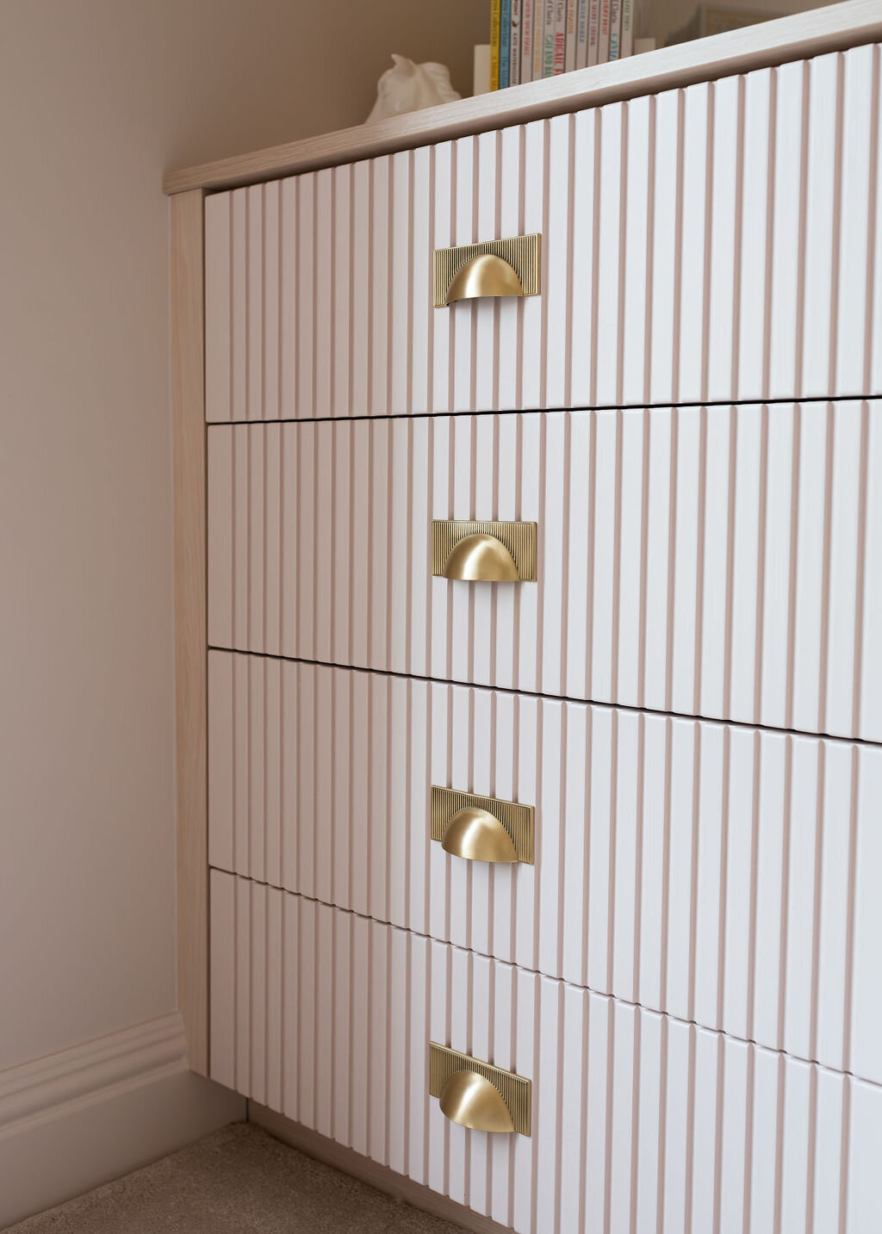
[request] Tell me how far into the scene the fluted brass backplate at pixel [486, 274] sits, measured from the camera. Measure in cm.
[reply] ~139.6 cm.
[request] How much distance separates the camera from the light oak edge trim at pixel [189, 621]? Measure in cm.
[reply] ~170.4 cm.
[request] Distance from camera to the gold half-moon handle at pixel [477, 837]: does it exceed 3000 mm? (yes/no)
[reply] No.
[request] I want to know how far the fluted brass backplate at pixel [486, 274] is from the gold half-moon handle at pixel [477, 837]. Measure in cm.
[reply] ~43.8 cm.
